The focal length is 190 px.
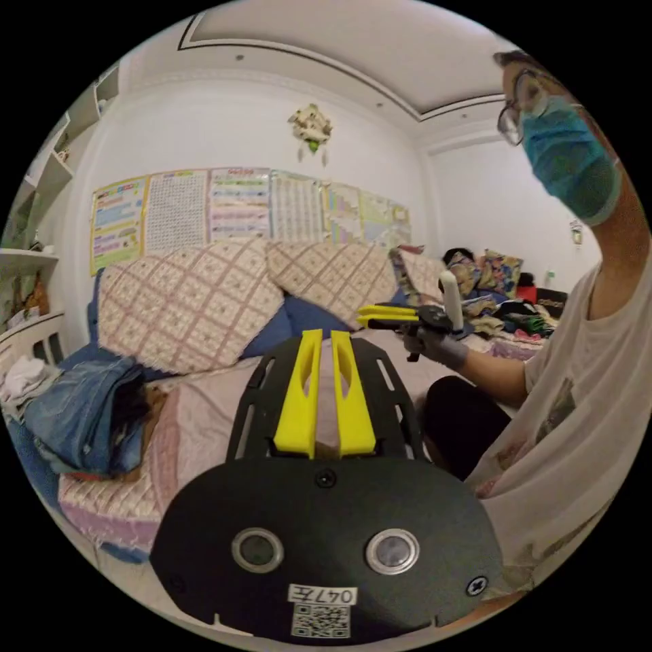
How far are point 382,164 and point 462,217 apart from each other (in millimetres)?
1898

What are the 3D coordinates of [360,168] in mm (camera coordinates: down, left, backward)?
(-2441, -485, -2224)

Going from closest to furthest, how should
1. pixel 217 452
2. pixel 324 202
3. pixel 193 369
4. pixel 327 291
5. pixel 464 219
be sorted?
pixel 217 452
pixel 193 369
pixel 327 291
pixel 324 202
pixel 464 219

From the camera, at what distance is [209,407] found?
68.0 cm

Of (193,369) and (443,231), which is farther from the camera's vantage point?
(443,231)

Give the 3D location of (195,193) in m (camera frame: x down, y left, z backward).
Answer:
(-1.313, 1.261, -1.265)

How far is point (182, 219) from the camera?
127.7cm

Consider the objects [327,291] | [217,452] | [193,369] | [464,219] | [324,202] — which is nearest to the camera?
[217,452]

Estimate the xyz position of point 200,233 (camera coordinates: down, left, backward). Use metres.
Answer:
(-0.911, 1.182, -1.409)

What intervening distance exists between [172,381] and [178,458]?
65.4 cm

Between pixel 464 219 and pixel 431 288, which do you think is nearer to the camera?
pixel 431 288

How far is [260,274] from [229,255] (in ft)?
0.865

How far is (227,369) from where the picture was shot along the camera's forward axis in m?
1.045

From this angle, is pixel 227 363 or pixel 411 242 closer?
pixel 227 363

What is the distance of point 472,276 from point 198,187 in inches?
157.26

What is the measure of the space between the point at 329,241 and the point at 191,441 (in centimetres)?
228.7

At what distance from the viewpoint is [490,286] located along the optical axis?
2.448 meters

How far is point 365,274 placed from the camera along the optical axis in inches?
69.49

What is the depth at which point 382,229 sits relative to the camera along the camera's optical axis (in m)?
2.664

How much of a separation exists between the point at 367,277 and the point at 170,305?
1.625m

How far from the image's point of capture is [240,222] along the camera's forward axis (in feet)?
5.215

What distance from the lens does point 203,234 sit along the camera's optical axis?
1428 millimetres

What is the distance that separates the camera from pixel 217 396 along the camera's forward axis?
0.754 meters
